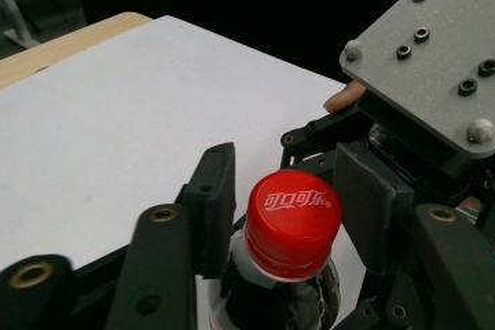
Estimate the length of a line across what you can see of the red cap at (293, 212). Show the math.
True size ≈ 3.9 cm
Edges: (273, 274), (307, 172)
Apparent size = sqrt((307 - 273)^2 + (274 - 172)^2) = 108 px
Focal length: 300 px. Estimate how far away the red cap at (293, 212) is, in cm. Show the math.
Distance = focal length * true size / apparent size = 300 * 3.9 / 108 = 10.8 cm
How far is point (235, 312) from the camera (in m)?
0.123
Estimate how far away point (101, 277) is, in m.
0.066
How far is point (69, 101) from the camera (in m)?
0.382
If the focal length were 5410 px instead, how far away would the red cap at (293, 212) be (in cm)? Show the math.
Distance = focal length * true size / apparent size = 5410 * 3.9 / 108 = 195.4 cm
